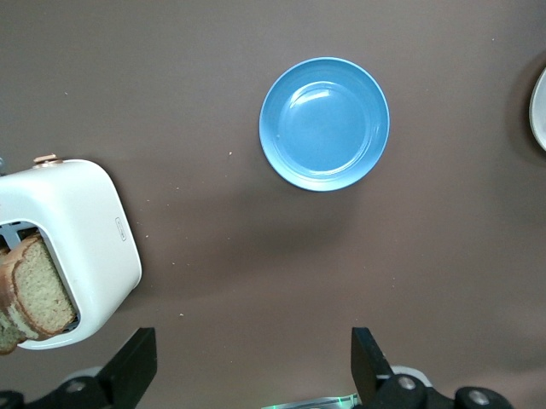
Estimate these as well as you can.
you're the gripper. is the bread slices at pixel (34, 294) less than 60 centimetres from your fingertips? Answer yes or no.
Yes

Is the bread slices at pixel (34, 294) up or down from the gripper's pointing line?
Down

